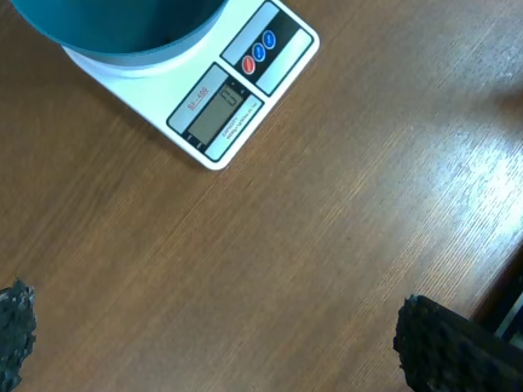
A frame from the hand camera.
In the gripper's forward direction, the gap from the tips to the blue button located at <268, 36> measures 29 centimetres.
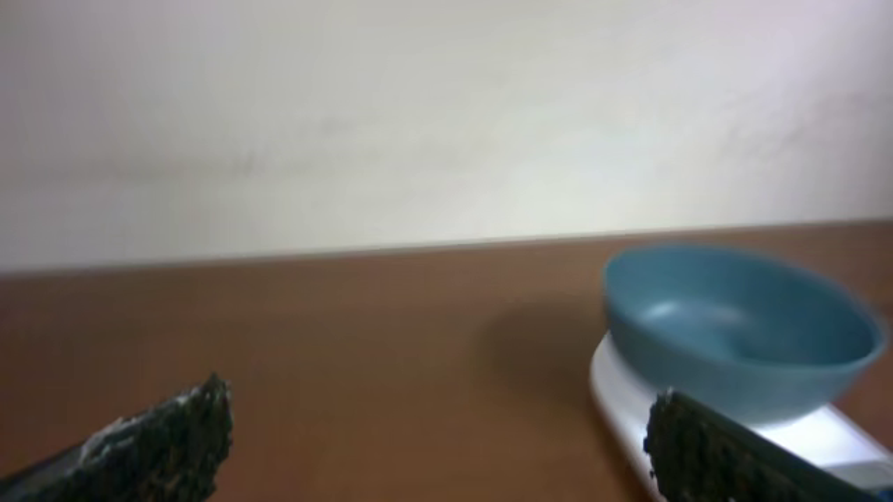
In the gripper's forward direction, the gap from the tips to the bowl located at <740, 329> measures 23 centimetres.
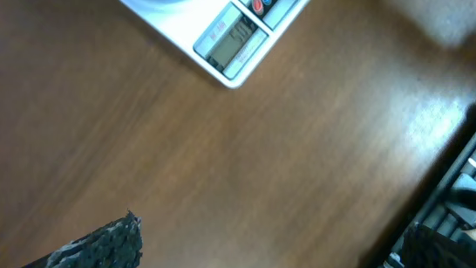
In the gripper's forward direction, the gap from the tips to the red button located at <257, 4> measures 27 centimetres.
